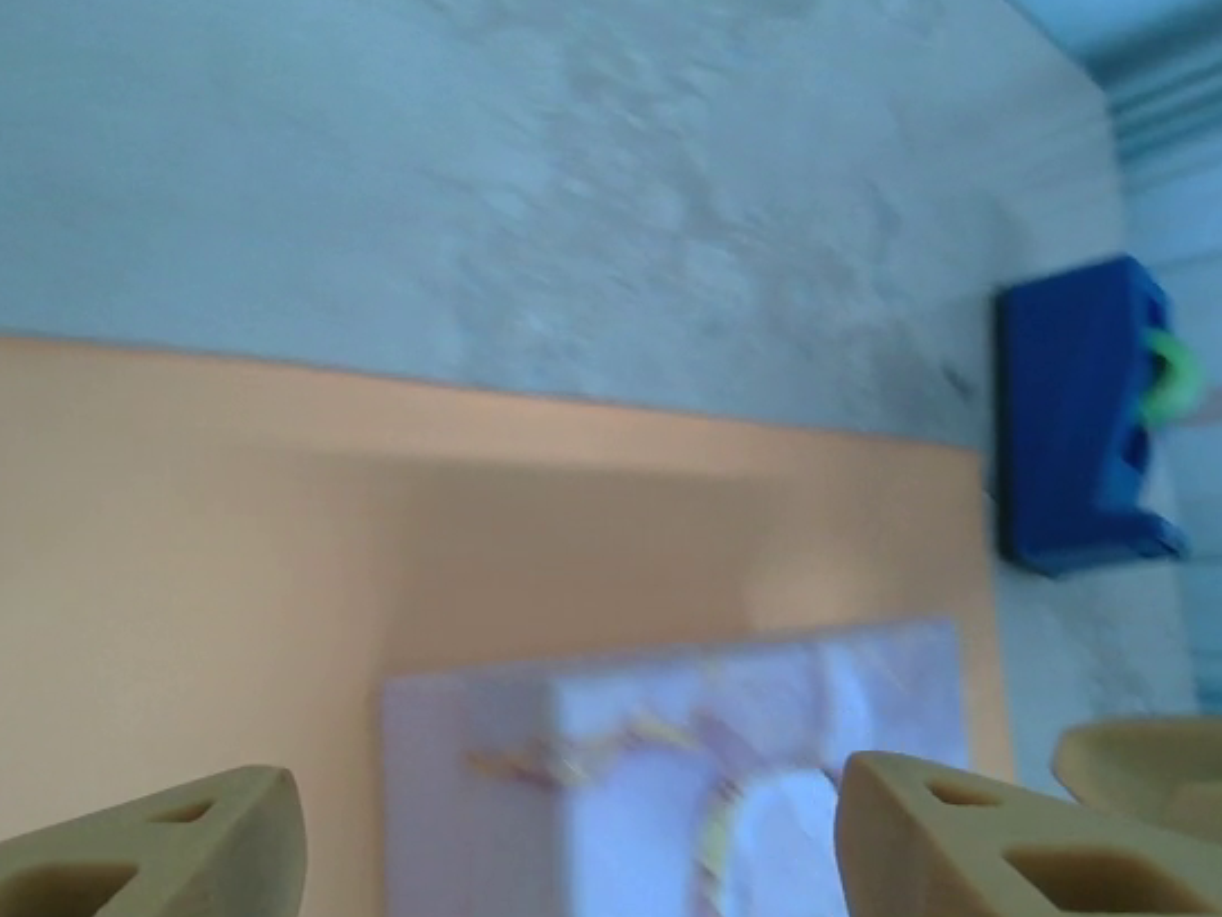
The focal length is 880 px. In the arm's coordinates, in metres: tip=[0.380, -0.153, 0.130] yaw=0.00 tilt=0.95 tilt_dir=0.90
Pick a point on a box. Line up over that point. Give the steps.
Box: pixel (612, 823)
Where the gripper would land: (191, 740)
Offset right in the image ~ 0.052 m
Offset up in the image ~ -0.013 m
Image right, in the arm's axes = (cos(yaw), sin(yaw)) = (cos(0.00), sin(0.00)) = (1.000, 0.000)
Image up, in the arm's axes = (-sin(yaw), cos(yaw)) = (0.000, 1.000)
Move = offset right * image right + offset up * image up = 0.052 * (1.000, 0.000) + (-0.013) * (0.000, 1.000) = (0.052, -0.013) m
New position = tip + move = (0.380, -0.153) + (0.052, -0.013) = (0.432, -0.166) m
Distance to move = sqrt(0.052**2 + (-0.013)**2) = 0.054 m
Lined up to begin with (within 0.02 m)? 0.054 >= 0.02, so no
